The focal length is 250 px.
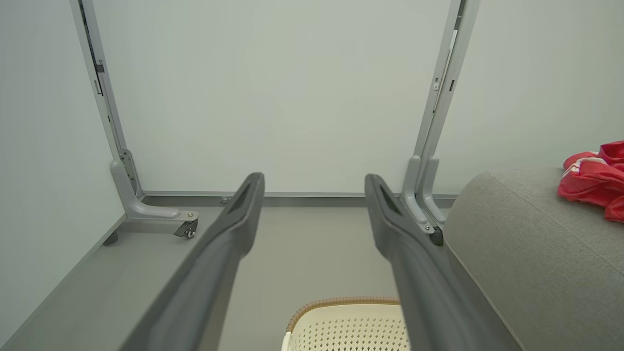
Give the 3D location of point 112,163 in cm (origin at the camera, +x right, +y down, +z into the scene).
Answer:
(-54.1, -3.4, 65.9)

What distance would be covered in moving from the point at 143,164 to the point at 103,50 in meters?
0.346

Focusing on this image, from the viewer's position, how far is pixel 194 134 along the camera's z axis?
30.30 inches

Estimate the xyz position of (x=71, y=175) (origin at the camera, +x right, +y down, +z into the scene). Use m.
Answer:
(-0.541, 0.001, 0.538)

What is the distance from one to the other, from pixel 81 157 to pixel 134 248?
315mm

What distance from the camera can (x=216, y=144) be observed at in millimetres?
792

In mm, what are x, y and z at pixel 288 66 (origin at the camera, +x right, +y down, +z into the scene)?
(-67, -310, 701)

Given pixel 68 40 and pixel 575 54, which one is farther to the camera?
pixel 575 54

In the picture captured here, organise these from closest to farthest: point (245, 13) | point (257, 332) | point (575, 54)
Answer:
point (257, 332) < point (245, 13) < point (575, 54)

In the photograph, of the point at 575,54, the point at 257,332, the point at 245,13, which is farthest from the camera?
the point at 575,54

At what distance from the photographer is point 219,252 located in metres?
0.070

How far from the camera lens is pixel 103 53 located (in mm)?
632

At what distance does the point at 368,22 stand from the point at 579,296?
0.713 metres

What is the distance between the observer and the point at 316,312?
1.526ft

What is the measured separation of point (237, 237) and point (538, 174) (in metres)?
0.699

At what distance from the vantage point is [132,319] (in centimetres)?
56.0

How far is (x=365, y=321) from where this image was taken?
19.39 inches

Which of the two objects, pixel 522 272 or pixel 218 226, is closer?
pixel 218 226

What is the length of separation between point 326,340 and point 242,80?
0.673 m

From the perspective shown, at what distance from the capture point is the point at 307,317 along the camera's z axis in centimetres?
45.6

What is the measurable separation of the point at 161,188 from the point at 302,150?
0.503 m

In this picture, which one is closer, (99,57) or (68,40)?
(68,40)

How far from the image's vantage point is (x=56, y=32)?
45.7cm
